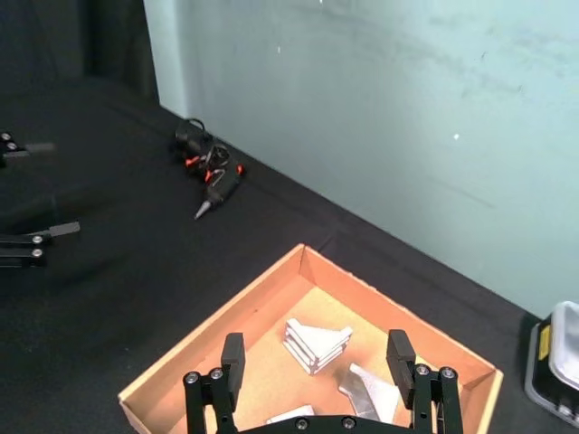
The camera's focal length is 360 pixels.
- How far into the scene is point x=166, y=44, counting from the camera? Answer in cm. Return JSON.
- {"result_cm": 96.5}
- what depth is point x=218, y=115 at
Answer in cm. Return JSON.
- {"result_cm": 96.2}
- Tell me the distance from the viewpoint to point x=147, y=330. Answer in cm. Return JSON.
- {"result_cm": 30.3}
- Point x=116, y=150 closer than 30 cm to the lens? Return JSON.
- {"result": false}
- Which is farther out, point x=128, y=106 or point x=87, y=314? Return JSON.
- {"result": "point x=128, y=106"}
- Give an estimate of the distance between point x=218, y=115 and point x=116, y=150. Answer in cm. Return JSON.
- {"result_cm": 50.8}
- How far does point x=551, y=185 lie from the point of view of this shot? Answer in cm. Return JSON.
- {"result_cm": 54.6}
- Estimate the distance that separates point x=551, y=185 and point x=87, y=314. Answer in cm. Return JSON.
- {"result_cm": 64.2}
